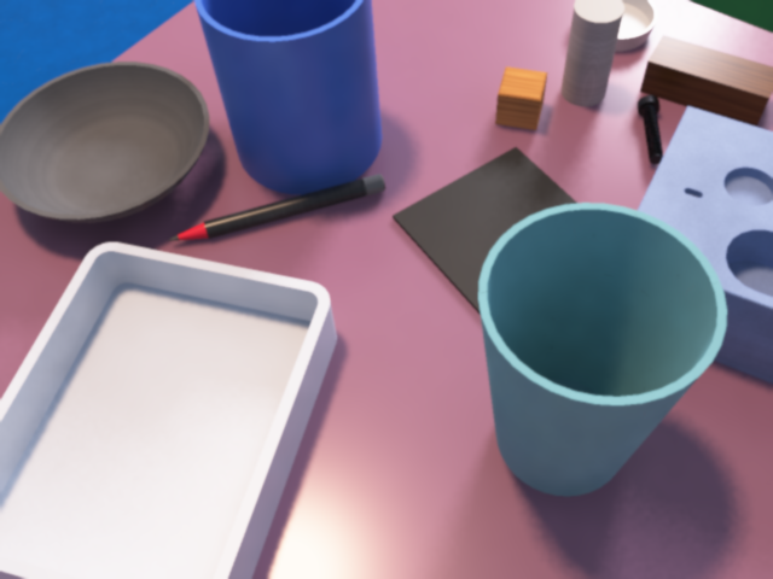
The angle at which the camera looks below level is 55 degrees.
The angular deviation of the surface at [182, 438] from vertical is 90 degrees.
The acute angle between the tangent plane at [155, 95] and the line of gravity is 42 degrees.
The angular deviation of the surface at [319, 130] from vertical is 0 degrees.
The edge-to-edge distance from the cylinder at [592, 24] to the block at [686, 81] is 2.0 centimeters.
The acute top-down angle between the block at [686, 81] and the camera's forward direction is 56 degrees.
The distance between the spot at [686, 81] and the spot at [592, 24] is 7.1 centimeters.
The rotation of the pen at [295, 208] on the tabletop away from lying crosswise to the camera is 18 degrees.
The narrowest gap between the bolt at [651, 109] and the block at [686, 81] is 1.1 centimeters.
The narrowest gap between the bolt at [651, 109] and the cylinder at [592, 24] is 2.0 centimeters.
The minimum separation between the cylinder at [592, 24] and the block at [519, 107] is 1.3 centimeters.
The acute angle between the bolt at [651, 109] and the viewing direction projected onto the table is 8 degrees.
